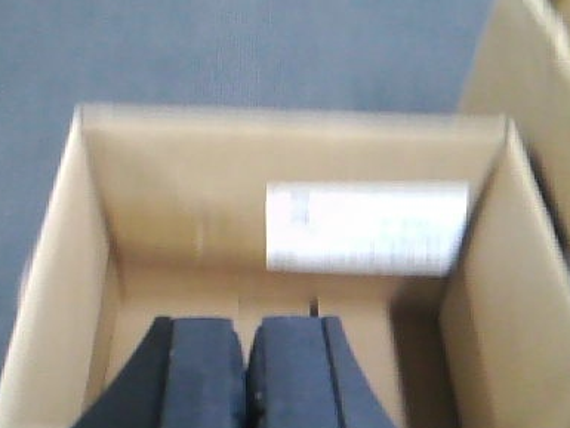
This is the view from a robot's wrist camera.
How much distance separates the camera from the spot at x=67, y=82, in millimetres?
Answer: 562
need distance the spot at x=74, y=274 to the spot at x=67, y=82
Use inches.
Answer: 11.4
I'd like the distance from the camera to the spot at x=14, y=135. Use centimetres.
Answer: 51.2
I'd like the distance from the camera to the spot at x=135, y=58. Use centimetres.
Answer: 58.7
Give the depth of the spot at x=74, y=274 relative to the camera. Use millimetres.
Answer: 316
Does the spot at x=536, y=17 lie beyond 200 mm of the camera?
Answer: Yes.
